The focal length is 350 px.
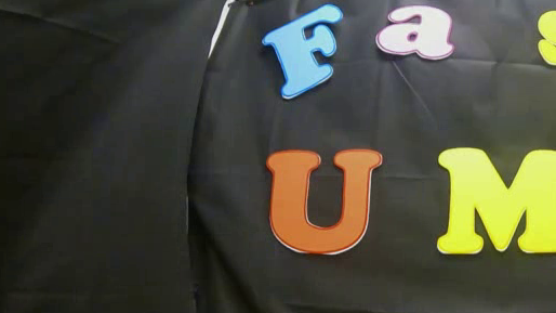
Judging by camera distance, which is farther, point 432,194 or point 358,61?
point 358,61

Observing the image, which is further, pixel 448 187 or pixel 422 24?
pixel 422 24

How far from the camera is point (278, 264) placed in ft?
2.82

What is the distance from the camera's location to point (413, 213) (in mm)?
761

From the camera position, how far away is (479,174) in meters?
0.72

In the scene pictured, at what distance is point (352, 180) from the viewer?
0.85m

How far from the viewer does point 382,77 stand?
89.7cm

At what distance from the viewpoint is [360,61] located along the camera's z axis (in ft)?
3.08

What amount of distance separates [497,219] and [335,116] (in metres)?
0.52

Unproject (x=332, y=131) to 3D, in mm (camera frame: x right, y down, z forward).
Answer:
(143, -74, 915)

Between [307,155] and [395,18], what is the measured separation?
1.736 feet

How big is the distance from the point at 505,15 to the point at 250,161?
0.88m

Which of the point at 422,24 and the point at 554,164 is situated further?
the point at 422,24

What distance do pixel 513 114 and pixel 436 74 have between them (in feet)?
0.79

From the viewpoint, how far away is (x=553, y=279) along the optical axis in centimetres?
55.6

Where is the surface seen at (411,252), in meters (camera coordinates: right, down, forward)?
(0.306, 0.257, 0.733)

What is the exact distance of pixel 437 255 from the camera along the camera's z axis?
70.6 cm

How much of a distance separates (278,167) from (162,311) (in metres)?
0.54

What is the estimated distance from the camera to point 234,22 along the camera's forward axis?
45.58 inches

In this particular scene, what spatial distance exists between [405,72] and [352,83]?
0.488 ft

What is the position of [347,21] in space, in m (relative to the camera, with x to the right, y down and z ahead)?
(0.171, -0.478, 0.996)
